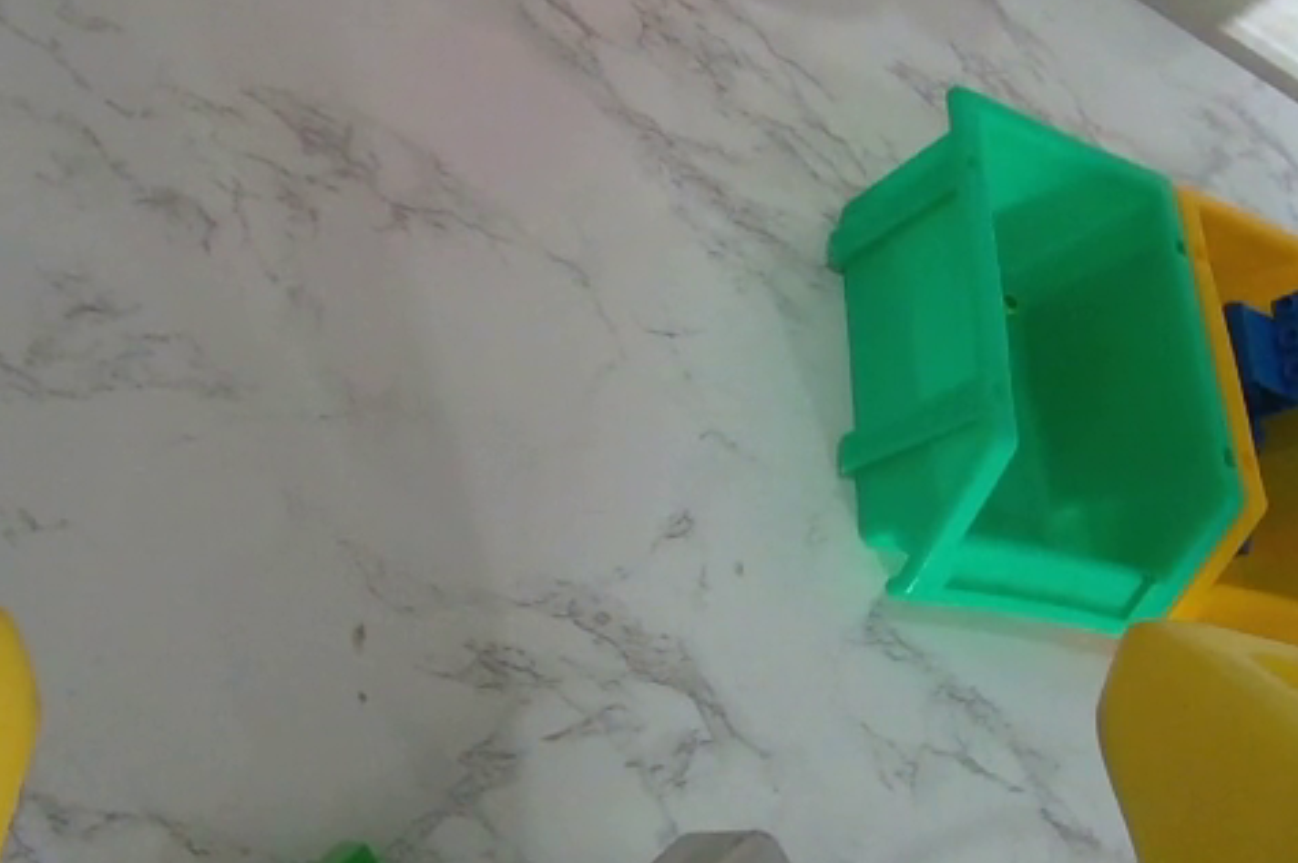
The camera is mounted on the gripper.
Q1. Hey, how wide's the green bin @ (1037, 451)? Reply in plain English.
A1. 13.5 centimetres, roughly.

